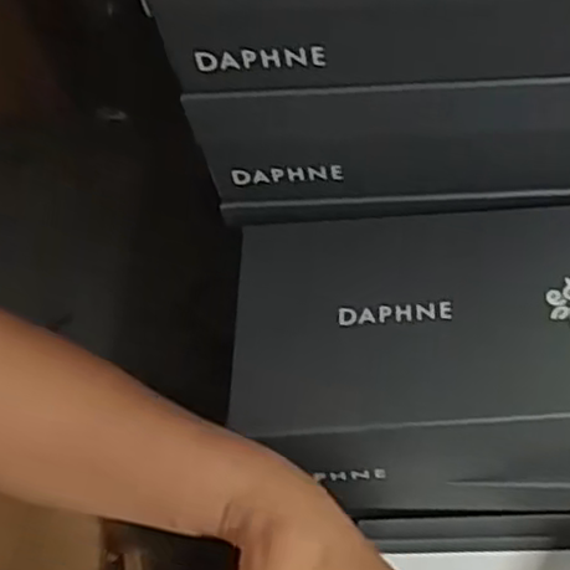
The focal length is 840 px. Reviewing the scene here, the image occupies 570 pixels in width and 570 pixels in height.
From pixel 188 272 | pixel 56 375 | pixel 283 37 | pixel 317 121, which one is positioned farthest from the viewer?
pixel 188 272

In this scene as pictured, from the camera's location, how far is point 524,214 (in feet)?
1.817

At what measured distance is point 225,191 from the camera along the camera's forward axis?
1.934ft

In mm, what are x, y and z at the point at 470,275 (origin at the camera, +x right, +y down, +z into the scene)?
(119, -7, 529)

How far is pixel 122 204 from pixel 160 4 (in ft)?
4.691

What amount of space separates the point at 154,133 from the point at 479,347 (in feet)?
4.845

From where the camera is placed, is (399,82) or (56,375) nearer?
(56,375)

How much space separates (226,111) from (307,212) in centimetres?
10.1

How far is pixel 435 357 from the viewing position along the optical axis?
20.03 inches

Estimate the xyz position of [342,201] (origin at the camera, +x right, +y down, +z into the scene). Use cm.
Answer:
(4.1, -5.7, 58.6)

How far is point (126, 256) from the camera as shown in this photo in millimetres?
1854

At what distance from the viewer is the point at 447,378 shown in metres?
0.499

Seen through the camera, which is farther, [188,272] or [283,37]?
[188,272]

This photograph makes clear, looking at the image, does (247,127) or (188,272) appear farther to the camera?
(188,272)

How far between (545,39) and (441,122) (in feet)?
0.269

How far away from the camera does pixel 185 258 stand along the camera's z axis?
1883 mm

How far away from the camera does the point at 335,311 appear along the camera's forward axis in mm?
532

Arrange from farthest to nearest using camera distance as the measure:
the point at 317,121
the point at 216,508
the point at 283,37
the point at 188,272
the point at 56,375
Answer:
the point at 188,272 > the point at 317,121 > the point at 283,37 > the point at 56,375 > the point at 216,508

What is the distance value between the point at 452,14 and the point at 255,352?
228 mm

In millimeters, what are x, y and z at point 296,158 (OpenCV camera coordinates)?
(9, -81, 555)

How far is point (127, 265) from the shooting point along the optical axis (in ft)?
6.081

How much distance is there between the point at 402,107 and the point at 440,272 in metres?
0.105

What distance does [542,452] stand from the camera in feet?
1.671
